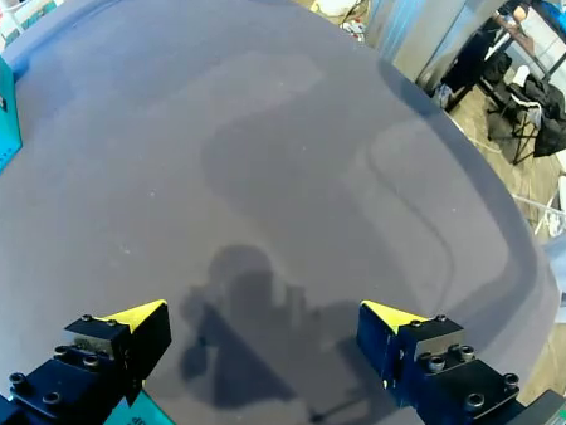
measured depth of pixel x=393, y=257:
31.8 cm
camera depth of pixel x=133, y=154:
32.1 cm
pixel x=126, y=274 depth (from camera):
27.6 cm
pixel x=433, y=181 camera distance:
35.8 cm
pixel x=288, y=161 depth value:
34.0 cm
distance from camera to pixel x=291, y=352:
27.4 cm
